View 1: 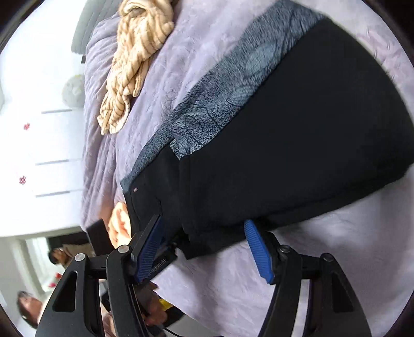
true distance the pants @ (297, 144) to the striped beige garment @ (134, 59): 41 cm
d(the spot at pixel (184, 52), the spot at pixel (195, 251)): 32 cm
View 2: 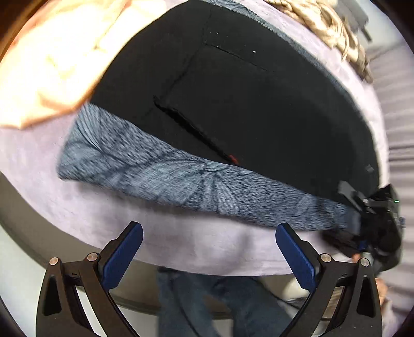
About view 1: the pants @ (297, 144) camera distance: 10 cm
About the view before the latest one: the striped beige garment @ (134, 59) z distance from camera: 29 cm
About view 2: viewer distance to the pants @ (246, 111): 13 cm
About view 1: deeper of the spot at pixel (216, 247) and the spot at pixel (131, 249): The spot at pixel (216, 247)
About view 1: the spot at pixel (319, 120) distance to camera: 8 cm
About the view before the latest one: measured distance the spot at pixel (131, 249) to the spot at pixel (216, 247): 14 cm
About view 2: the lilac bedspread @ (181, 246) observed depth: 13 cm
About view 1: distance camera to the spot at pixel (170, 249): 22 cm
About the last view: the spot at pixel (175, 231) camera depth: 12 cm
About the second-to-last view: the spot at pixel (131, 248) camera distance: 8 cm
